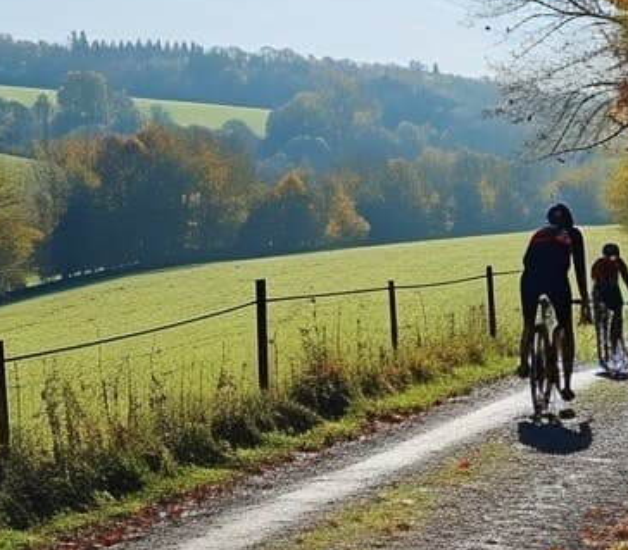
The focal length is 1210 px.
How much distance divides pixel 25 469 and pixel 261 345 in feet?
16.4

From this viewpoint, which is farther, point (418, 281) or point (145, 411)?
point (418, 281)

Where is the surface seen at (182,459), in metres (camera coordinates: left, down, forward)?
(1.28, 1.78, 11.79)

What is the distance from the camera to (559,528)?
871cm

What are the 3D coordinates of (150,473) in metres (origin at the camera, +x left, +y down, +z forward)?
(1.50, 1.83, 11.25)

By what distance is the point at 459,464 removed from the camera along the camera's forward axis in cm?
1114

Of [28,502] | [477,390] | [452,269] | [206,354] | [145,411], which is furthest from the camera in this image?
[452,269]

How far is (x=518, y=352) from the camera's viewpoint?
832 inches

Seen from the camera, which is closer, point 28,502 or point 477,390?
point 28,502

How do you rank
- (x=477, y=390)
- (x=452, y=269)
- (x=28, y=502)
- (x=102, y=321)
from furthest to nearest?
(x=452, y=269), (x=102, y=321), (x=477, y=390), (x=28, y=502)

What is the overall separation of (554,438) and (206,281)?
6378cm

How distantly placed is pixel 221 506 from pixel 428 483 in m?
1.78

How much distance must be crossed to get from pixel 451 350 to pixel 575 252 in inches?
248

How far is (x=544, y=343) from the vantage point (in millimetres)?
13675

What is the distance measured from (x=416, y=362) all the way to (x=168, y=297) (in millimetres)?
51225

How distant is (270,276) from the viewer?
76843mm

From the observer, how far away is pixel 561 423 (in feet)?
43.6

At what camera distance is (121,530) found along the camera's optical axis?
9675 mm

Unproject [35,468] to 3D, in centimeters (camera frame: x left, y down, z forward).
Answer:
(238, 165, 1046)

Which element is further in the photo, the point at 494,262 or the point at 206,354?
the point at 494,262

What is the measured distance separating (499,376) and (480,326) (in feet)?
8.95

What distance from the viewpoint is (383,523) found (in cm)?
902

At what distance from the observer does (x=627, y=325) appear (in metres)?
29.8
